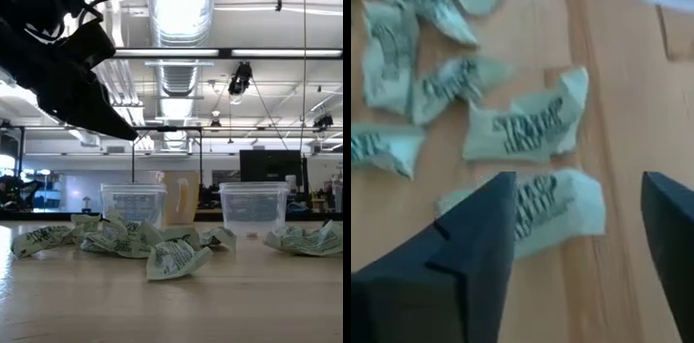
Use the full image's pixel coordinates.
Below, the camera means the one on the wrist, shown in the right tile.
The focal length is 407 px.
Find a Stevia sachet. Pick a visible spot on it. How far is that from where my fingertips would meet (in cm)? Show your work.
Where the fingertips would meet: pixel (590, 194), depth ≈ 10.9 cm
Stevia sachet: pixel (526, 206), depth ≈ 14.8 cm
Forward = object depth − fingertip depth = 14.8 − 10.9 = 3.9 cm
Right of the fingertips ≈ -1.9 cm
Down from the fingertips ≈ 1.1 cm
Distance = √(forward² + right² + down²) = √(3.9² + (-1.9)² + 1.1²) = 4.5 cm
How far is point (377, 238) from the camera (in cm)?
15.2
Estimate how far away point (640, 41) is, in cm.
18.8
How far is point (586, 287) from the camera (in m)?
0.14
